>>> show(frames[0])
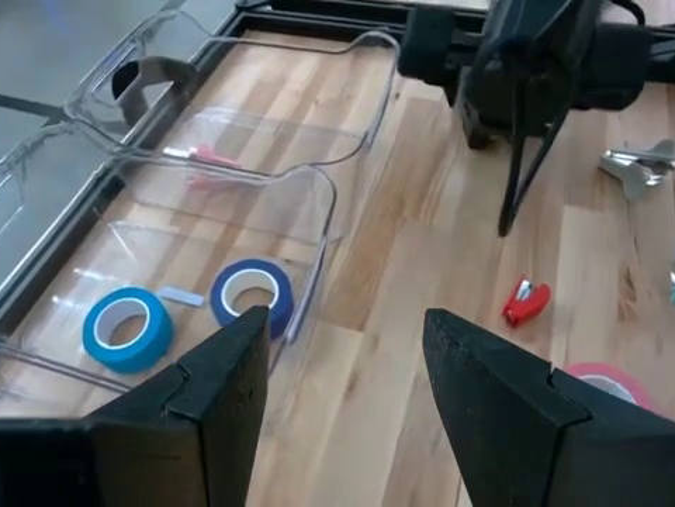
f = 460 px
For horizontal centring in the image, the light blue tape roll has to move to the right.
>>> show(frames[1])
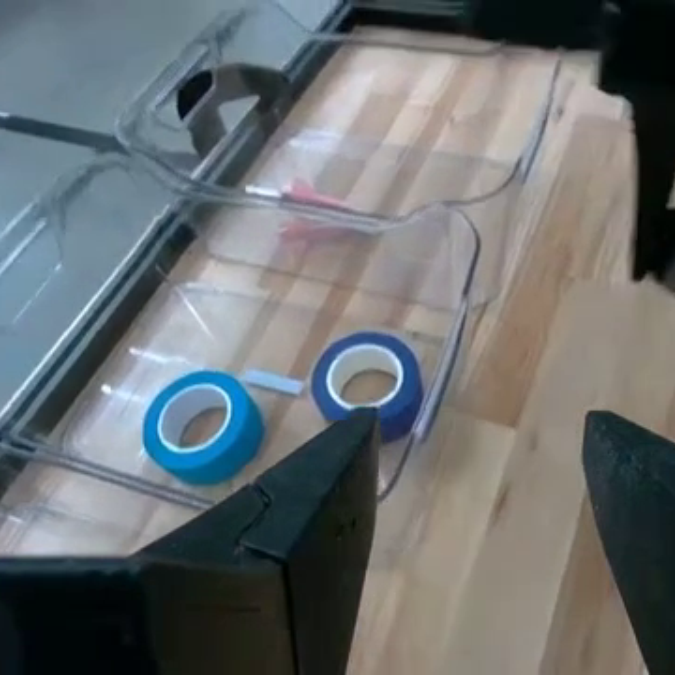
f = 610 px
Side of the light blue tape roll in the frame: left.
